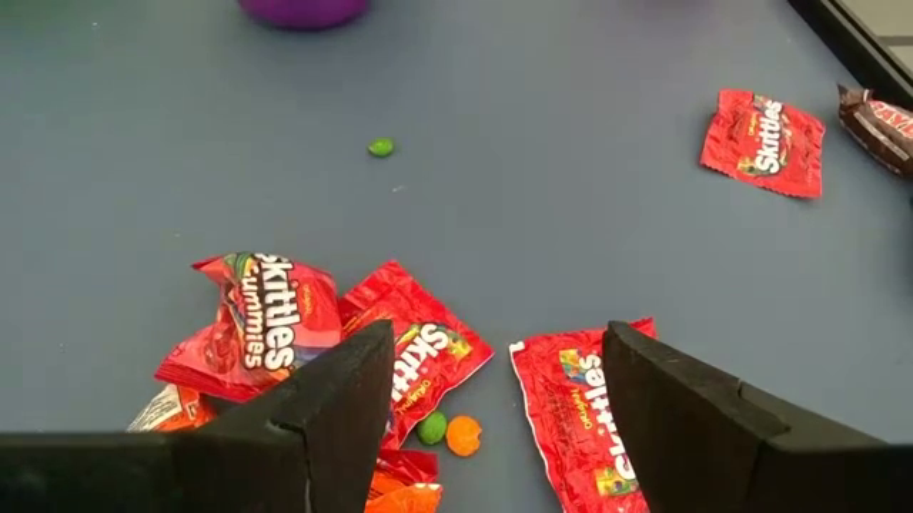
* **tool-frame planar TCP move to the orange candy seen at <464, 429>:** left by 0.3 in, down by 3.4 in
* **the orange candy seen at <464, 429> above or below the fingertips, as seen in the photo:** below
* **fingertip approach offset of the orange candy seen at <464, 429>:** 2.6 in
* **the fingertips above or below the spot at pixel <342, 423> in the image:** above
